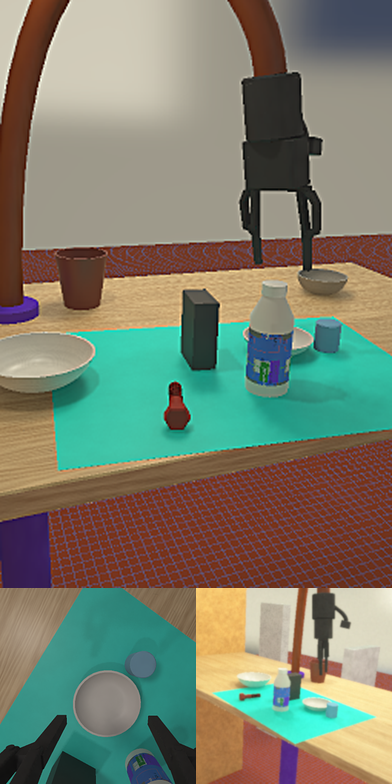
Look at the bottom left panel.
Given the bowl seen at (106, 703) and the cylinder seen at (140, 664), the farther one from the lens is the bowl.
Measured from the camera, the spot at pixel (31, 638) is 0.26 m away.
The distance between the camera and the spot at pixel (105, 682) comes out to 0.27 m.
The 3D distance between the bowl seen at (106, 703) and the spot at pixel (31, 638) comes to 0.15 m.
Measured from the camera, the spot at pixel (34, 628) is 0.26 m away.
